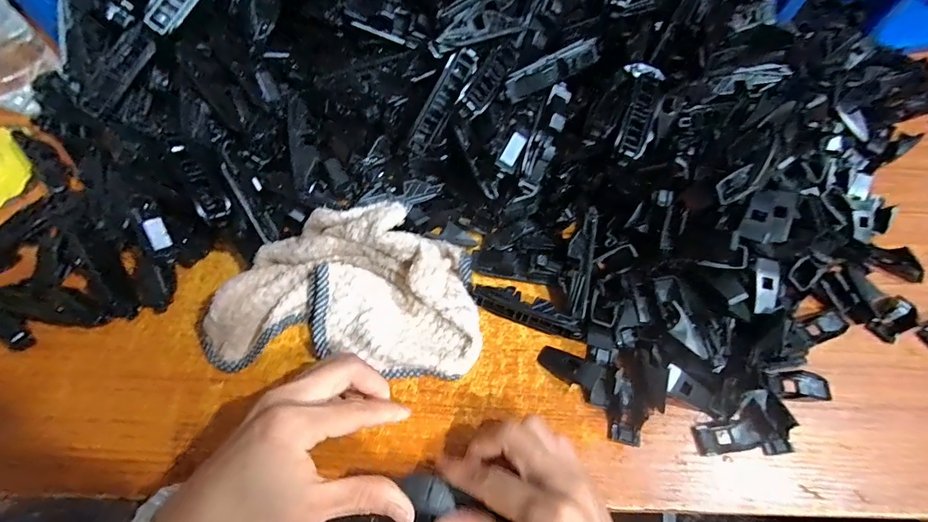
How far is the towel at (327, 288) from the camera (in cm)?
28.1
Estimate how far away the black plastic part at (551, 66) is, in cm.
29.1
